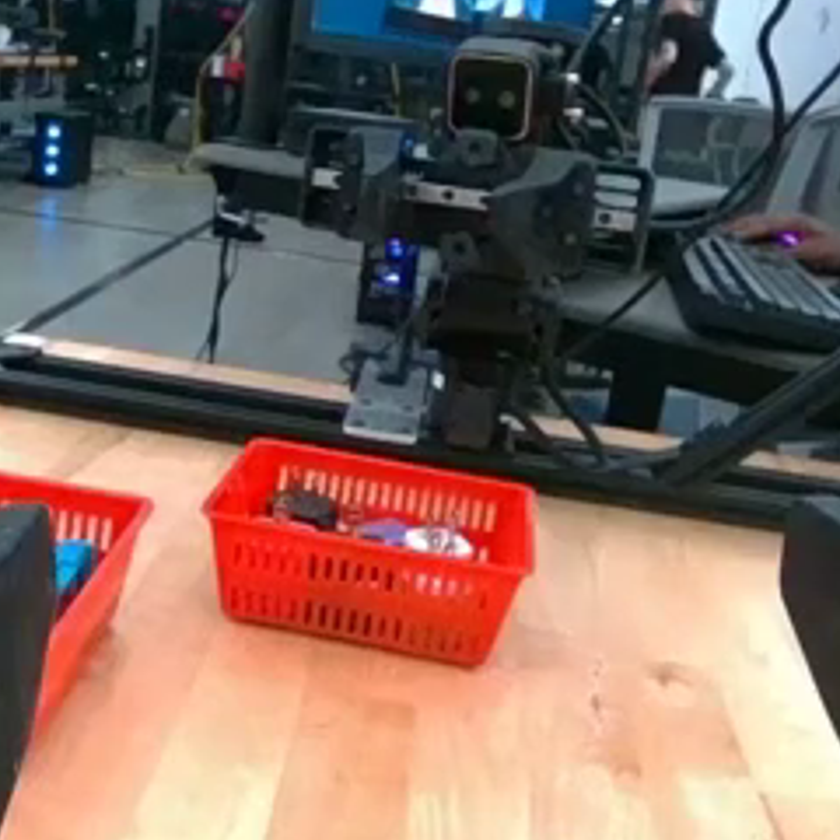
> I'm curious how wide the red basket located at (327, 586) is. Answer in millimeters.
142 millimeters
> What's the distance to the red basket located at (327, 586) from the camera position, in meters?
0.523 meters.
